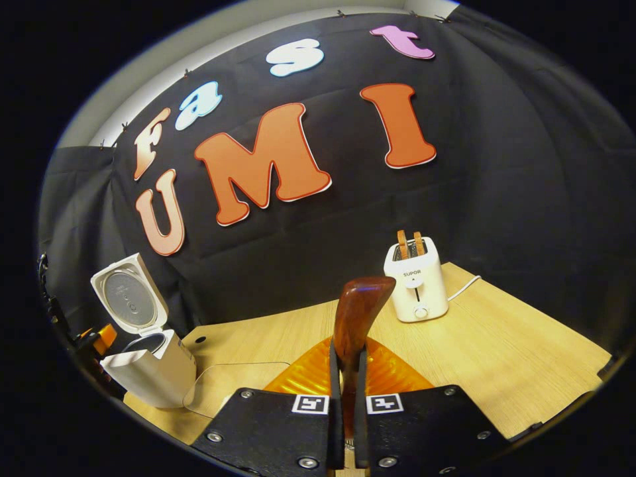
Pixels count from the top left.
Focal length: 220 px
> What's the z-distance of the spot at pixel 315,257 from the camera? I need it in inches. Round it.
Looks like 25 inches.
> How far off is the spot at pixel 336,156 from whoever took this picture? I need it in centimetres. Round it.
The depth is 52 centimetres.
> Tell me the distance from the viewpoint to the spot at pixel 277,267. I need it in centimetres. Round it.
It's 65 centimetres away.
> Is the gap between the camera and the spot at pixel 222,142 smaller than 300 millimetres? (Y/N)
N
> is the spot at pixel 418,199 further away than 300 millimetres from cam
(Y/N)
Y
